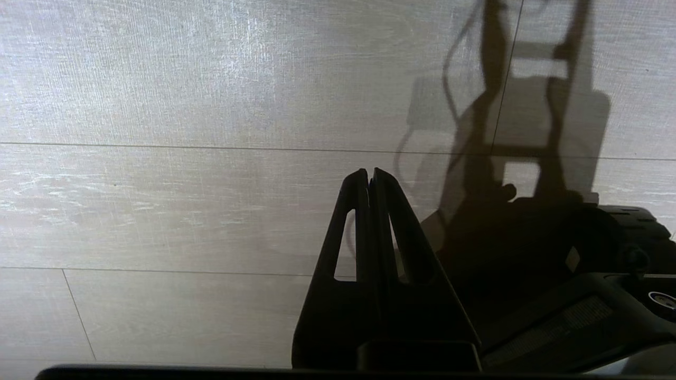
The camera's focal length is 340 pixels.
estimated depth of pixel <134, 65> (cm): 40.0
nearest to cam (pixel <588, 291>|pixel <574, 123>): pixel <588, 291>
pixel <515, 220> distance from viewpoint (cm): 47.5
